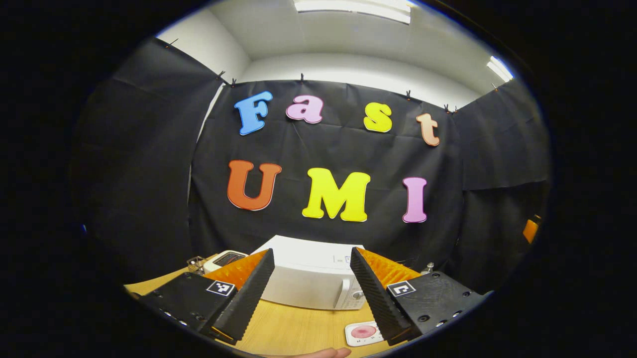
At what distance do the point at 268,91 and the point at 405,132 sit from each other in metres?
0.932

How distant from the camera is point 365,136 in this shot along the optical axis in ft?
2.739

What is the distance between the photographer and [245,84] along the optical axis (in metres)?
0.873

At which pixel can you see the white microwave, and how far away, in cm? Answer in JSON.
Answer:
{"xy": [303, 281], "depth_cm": 35.1}

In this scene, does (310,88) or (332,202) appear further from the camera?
(310,88)

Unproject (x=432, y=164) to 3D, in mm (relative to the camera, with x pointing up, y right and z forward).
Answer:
(114, 684, 761)

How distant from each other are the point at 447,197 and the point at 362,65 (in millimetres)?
1294

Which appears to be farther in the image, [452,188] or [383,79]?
[383,79]

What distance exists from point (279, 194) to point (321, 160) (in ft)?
0.957

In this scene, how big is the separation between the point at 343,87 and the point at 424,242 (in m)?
1.209

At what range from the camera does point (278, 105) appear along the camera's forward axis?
85.9 cm

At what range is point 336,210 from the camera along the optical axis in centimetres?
77.3

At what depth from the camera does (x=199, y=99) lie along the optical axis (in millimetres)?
669

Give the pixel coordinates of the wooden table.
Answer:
(294, 327)

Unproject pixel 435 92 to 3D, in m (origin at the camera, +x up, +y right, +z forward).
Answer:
(0.944, 1.097, 0.933)

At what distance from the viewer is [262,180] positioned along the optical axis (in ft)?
2.587

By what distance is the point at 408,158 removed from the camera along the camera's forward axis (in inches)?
31.31

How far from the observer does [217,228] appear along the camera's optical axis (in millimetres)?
738

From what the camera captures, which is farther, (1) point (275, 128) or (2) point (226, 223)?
(1) point (275, 128)

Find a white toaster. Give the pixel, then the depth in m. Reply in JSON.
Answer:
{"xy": [225, 258], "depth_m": 0.466}

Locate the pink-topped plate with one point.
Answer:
(363, 332)
